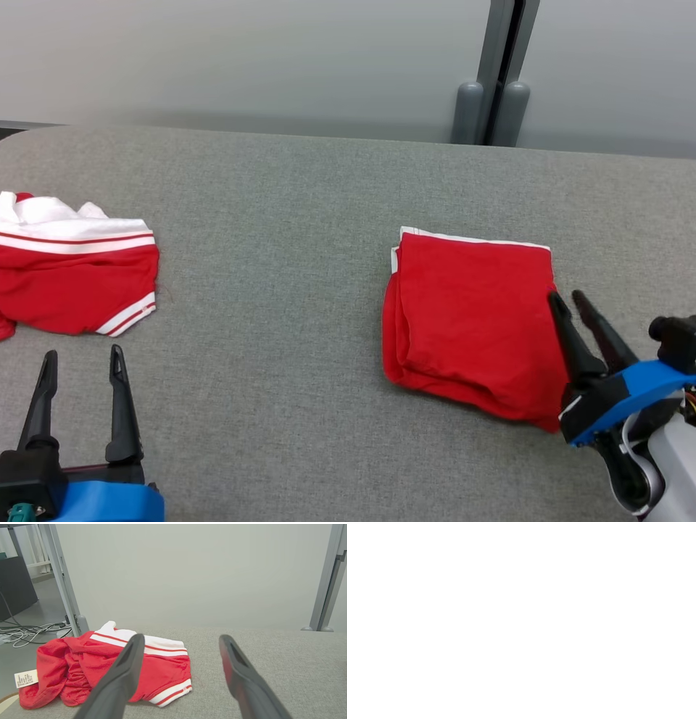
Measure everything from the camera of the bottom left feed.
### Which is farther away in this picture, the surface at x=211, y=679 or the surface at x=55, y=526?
The surface at x=55, y=526.

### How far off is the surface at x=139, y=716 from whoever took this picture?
23.8 cm.

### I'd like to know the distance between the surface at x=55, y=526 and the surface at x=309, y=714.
95.9 cm.

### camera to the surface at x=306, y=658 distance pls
29.9 cm.

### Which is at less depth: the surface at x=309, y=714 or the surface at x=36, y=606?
The surface at x=309, y=714.

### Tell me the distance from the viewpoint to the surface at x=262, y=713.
5.9 cm.

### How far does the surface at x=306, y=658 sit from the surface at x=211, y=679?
16.5 cm.

